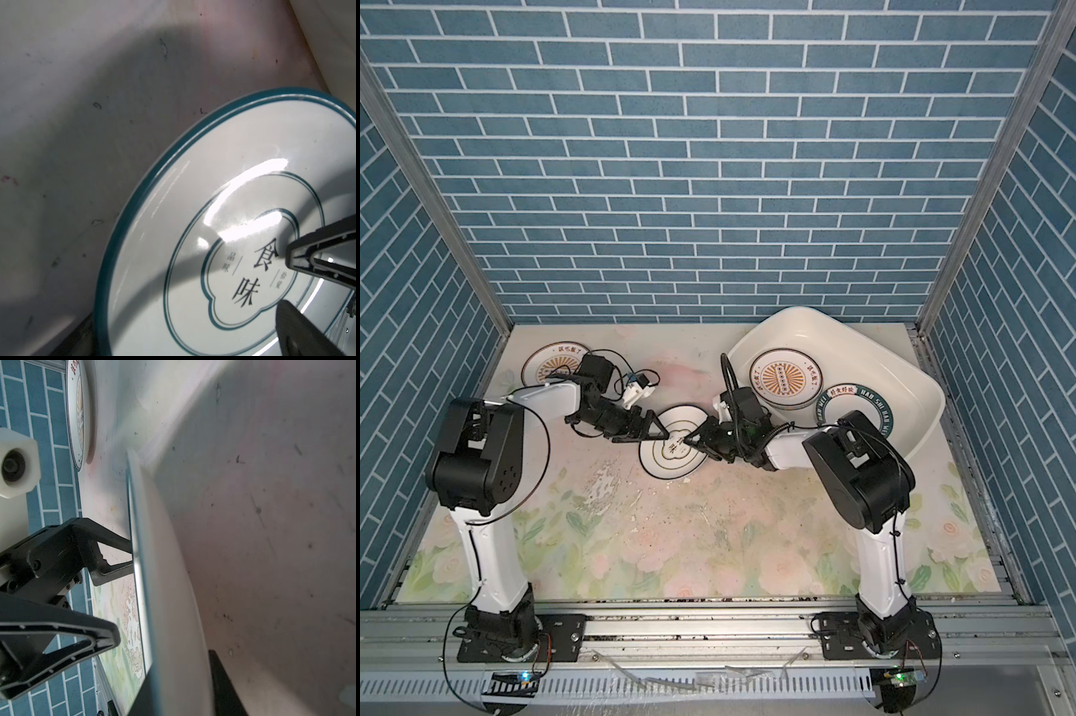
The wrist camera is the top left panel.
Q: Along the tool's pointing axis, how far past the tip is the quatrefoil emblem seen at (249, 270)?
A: 29 mm.
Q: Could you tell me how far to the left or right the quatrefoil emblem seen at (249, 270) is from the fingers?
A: Right 35 mm.
